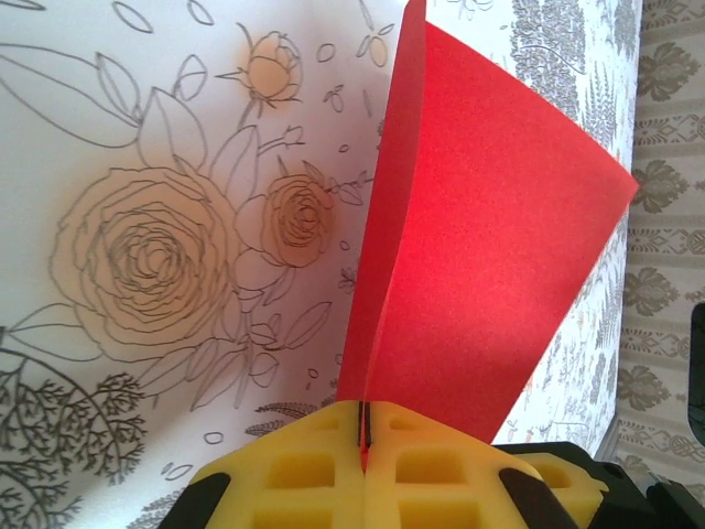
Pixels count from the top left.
Would moving the gripper 65 mm in its pointing direction leave it still before the folded sheet at x=485, y=243? Reply YES or NO. NO
Where does the folded sheet at x=485, y=243 sit, left or right, with respect to the gripper? right
I'm the arm. In my wrist camera, how far is the folded sheet at x=485, y=243 above or below where I'm pointing in mm? Number only. Count up as positive. 27
